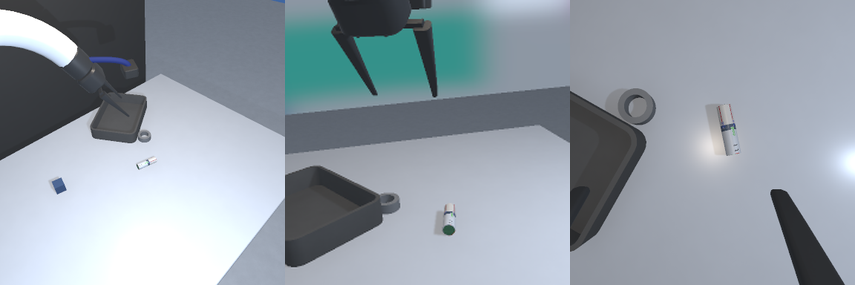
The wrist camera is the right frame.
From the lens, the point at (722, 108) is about 32.9 cm away.
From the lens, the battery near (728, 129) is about 32.7 cm away.
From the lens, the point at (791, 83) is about 35.3 cm away.
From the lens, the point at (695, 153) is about 34.6 cm away.
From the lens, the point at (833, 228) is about 34.6 cm away.
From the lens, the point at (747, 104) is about 35.1 cm away.
